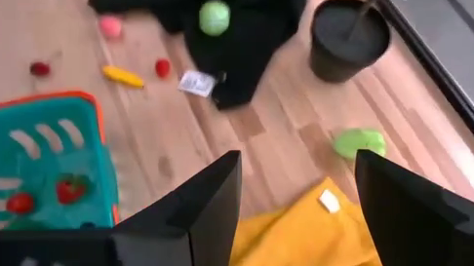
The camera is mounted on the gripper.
In this picture, the lime-green ball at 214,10 is positioned, with respect to the strawberry at 20,202, to the right.
Along the image's vertical axis, the strawberry at 20,202 is displaced from the lime-green ball in this direction: down.
